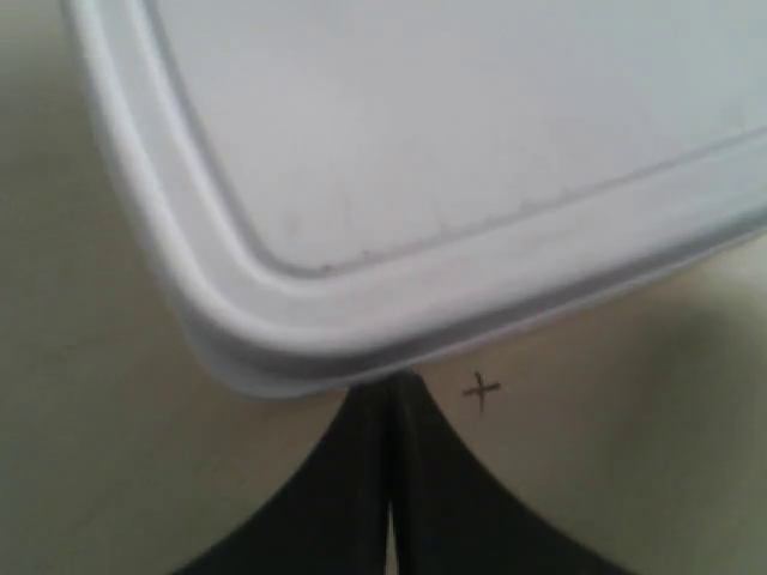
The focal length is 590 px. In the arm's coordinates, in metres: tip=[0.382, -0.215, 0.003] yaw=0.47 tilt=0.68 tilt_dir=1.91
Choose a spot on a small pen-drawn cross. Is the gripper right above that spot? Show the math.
Small pen-drawn cross: pixel (482, 388)
Going straight down, the gripper lands at: (377, 424)
Gap right in the image ≈ 0.026 m
Gap up in the image ≈ 0.009 m
Image right, in the arm's axes = (cos(yaw), sin(yaw)) = (cos(0.47), sin(0.47)) = (0.892, 0.453)
Image up, in the arm's axes = (-sin(yaw), cos(yaw)) = (-0.453, 0.892)
Move = gap right * image right + gap up * image up = 0.026 * (0.892, 0.453) + 0.009 * (-0.453, 0.892) = (0.019, 0.020) m
New position = tip + move = (0.382, -0.215) + (0.019, 0.020) = (0.401, -0.195) m
Length of the move = sqrt(0.019^2 + 0.020^2) = 0.028 m
Lined up (within 0.02 m)? 0.028 >= 0.02, so no
